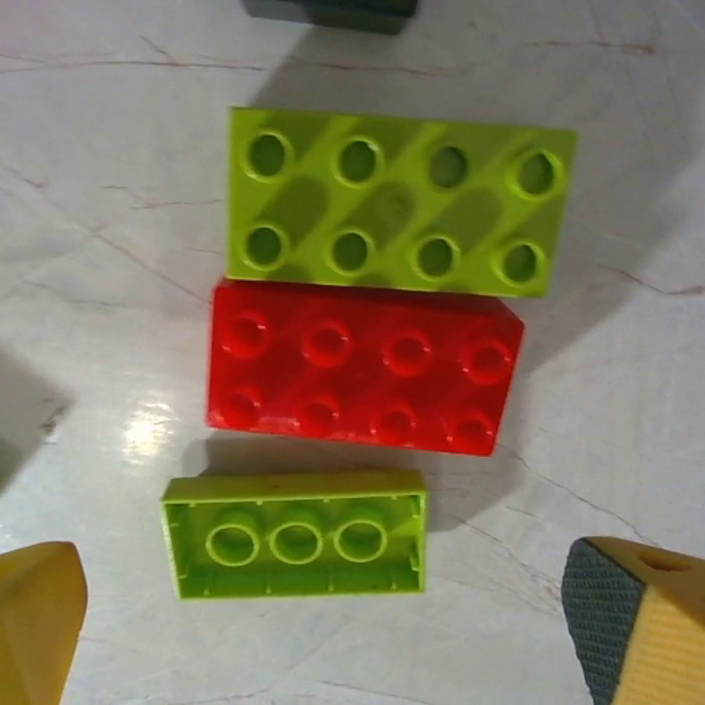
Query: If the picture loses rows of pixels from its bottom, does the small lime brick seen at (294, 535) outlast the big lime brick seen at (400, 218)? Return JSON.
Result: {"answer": "no"}
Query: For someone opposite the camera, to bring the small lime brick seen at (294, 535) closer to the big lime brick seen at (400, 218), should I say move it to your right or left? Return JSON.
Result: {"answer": "left"}
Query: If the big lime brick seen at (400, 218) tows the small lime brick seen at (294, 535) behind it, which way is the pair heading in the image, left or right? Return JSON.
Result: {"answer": "right"}
